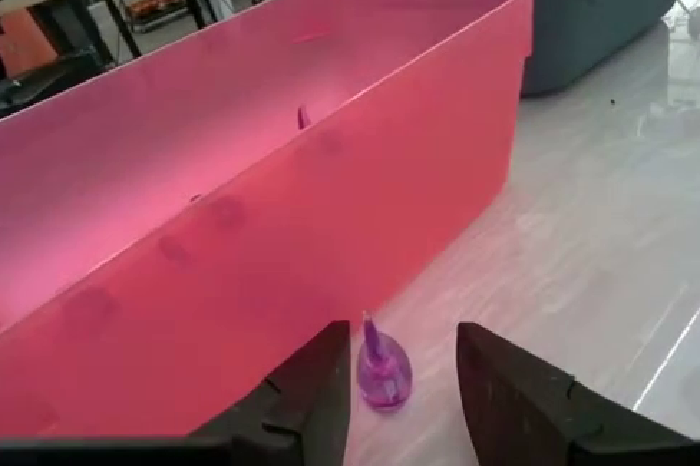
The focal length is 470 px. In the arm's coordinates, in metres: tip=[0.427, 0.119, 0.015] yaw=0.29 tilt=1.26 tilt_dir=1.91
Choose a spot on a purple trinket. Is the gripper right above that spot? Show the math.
Purple trinket: pixel (382, 374)
Where the gripper would land: (413, 384)
Gap right in the image ≈ -0.007 m
Gap up in the image ≈ 0.003 m
Image right, in the arm's axes = (cos(yaw), sin(yaw)) = (cos(0.29), sin(0.29)) = (0.958, 0.286)
Image up, in the arm's axes = (-sin(yaw), cos(yaw)) = (-0.286, 0.958)
Move = gap right · image right + gap up · image up = -0.007 · (0.958, 0.286) + 0.003 · (-0.286, 0.958) = (-0.008, 0.001) m
New position = tip + move = (0.427, 0.119) + (-0.008, 0.001) = (0.419, 0.120) m
Distance to move = √((-0.008)² + 0.001²) = 0.008 m
Lined up (within 0.02 m)? 0.008 < 0.02, so yes
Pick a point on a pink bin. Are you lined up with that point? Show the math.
Pink bin: pixel (230, 214)
Where the gripper would land: (413, 384)
Gap right in the image ≈ -0.027 m
Gap up in the image ≈ -0.002 m
Image right, in the arm's axes = (cos(yaw), sin(yaw)) = (cos(0.29), sin(0.29)) = (0.958, 0.286)
Image up, in the arm's axes = (-sin(yaw), cos(yaw)) = (-0.286, 0.958)
Move = gap right · image right + gap up · image up = -0.027 · (0.958, 0.286) + (-0.002) · (-0.286, 0.958) = (-0.025, -0.010) m
New position = tip + move = (0.427, 0.119) + (-0.025, -0.010) = (0.402, 0.109) m
Distance to move = √((-0.025)² + (-0.010)²) = 0.027 m
Lined up (within 0.02 m)? 0.027 ≥ 0.02, so no
